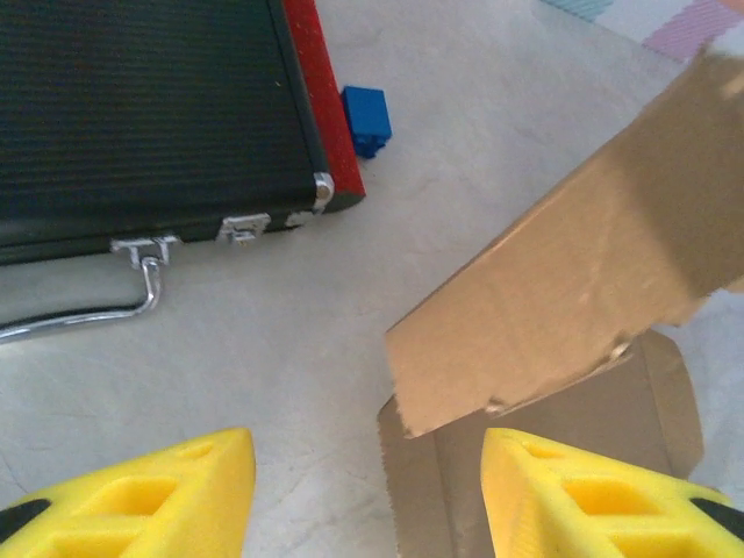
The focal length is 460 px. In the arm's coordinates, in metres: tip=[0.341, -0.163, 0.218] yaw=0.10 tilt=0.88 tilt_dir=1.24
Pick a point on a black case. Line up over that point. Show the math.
Black case: at (141, 105)
Where the gripper would land: (214, 441)
Offset right in the picture ≈ -0.060 m
Offset up in the picture ≈ 0.159 m
Picture right, in the arm's axes = (cos(yaw), sin(yaw)) = (cos(0.10), sin(0.10)) = (0.995, 0.100)
Picture up, in the arm's axes = (-sin(yaw), cos(yaw)) = (-0.100, 0.995)
Move = offset right * picture right + offset up * picture up = -0.060 * (0.995, 0.100) + 0.159 * (-0.100, 0.995) = (-0.076, 0.152) m
Goal = tip + move = (0.341, -0.163) + (-0.076, 0.152) = (0.265, -0.011) m
Length of the move = sqrt((-0.076)^2 + 0.152^2) = 0.170 m
Lined up before the move (within 0.02 m)? 0.170 >= 0.02, so no
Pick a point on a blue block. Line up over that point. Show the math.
Blue block: at (367, 117)
Where the gripper would land: (214, 441)
Offset right in the picture ≈ 0.080 m
Offset up in the picture ≈ 0.217 m
Picture right, in the arm's axes = (cos(yaw), sin(yaw)) = (cos(0.10), sin(0.10)) = (0.995, 0.100)
Picture up, in the arm's axes = (-sin(yaw), cos(yaw)) = (-0.100, 0.995)
Move = offset right * picture right + offset up * picture up = 0.080 * (0.995, 0.100) + 0.217 * (-0.100, 0.995) = (0.058, 0.224) m
Goal = tip + move = (0.341, -0.163) + (0.058, 0.224) = (0.399, 0.061) m
Length of the move = sqrt(0.058^2 + 0.224^2) = 0.231 m
Lined up before the move (within 0.02 m)? 0.231 >= 0.02, so no
